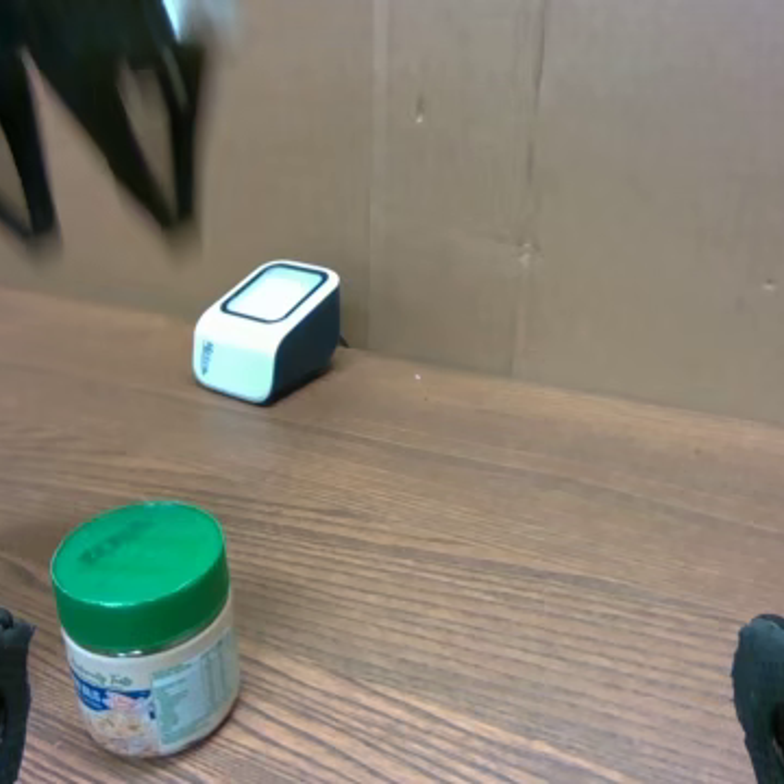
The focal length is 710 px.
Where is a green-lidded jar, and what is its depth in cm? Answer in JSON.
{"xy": [140, 576], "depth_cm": 26.4}
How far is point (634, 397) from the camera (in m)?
0.613
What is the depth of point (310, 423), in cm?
55.9
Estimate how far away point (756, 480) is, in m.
0.493
